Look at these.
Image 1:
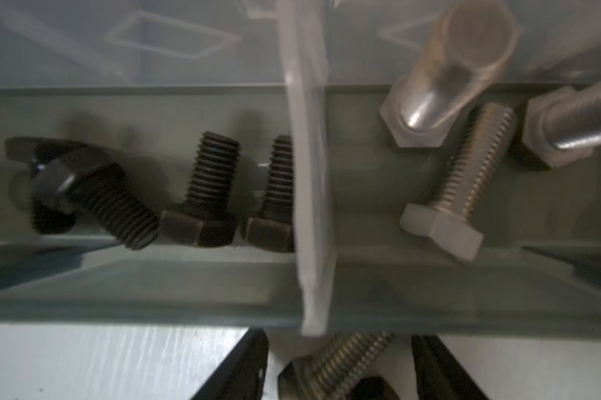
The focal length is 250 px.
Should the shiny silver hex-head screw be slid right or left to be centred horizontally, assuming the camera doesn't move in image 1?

Left.

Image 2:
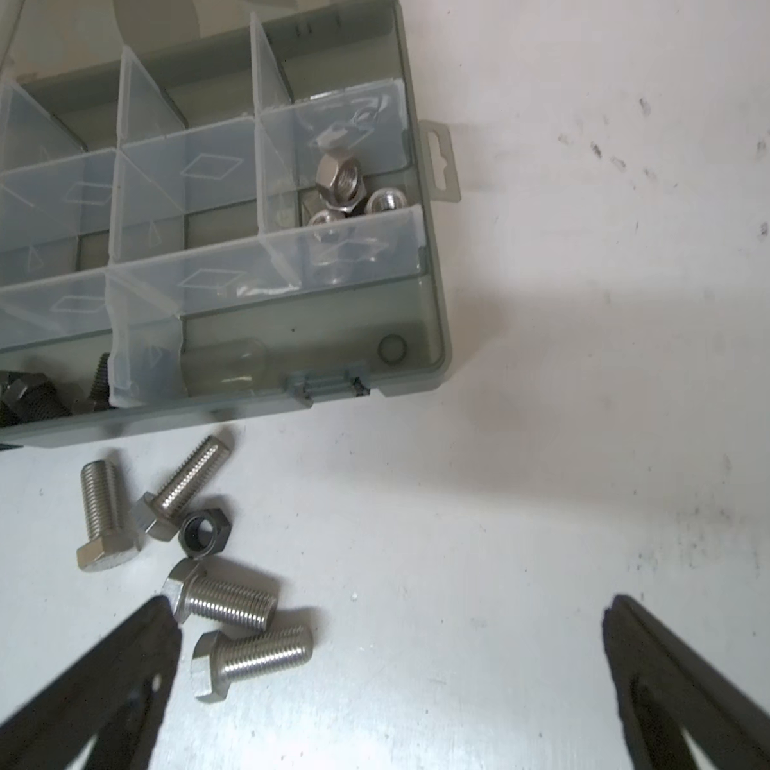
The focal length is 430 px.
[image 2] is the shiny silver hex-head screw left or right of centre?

Left.

